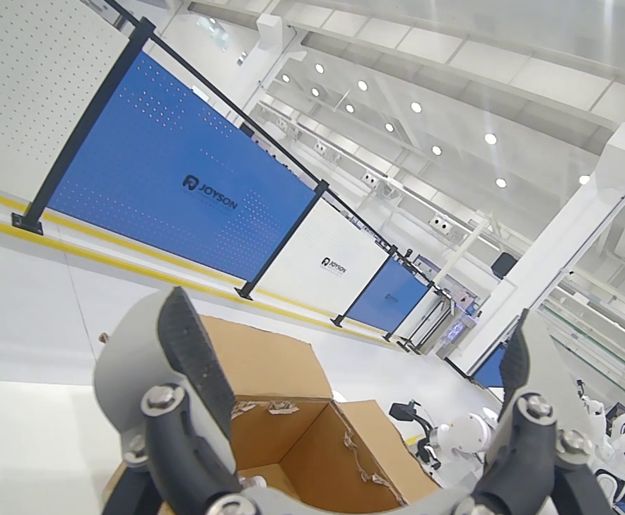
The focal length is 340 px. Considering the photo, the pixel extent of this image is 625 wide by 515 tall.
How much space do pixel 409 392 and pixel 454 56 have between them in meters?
7.65

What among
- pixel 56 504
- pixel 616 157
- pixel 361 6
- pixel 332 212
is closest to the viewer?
pixel 56 504

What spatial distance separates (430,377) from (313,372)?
187.16 inches

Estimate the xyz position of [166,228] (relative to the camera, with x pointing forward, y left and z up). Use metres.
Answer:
(2.288, 0.923, 0.179)

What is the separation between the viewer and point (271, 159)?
2430mm

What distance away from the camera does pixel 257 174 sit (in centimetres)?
243.0

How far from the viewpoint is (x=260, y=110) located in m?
10.19

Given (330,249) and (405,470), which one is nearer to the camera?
(405,470)

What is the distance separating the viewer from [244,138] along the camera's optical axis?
7.446ft

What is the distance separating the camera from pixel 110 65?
175.3cm

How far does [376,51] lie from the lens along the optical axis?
30.997 ft

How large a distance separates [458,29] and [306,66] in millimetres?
4593

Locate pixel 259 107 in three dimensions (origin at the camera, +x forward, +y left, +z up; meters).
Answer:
(10.227, 1.467, 4.233)

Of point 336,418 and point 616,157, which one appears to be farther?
point 616,157

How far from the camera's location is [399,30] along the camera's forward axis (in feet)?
28.26

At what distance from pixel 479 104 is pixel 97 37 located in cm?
863.8

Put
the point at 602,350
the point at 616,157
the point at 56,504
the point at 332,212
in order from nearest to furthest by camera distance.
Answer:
the point at 56,504 < the point at 332,212 < the point at 616,157 < the point at 602,350

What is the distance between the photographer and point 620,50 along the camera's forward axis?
5490 mm

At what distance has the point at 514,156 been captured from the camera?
25.738ft

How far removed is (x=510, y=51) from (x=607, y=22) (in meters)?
2.04

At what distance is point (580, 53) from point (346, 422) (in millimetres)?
8451

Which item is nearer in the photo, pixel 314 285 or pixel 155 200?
pixel 155 200

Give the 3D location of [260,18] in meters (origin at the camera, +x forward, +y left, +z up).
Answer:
(9.932, 1.414, 6.504)
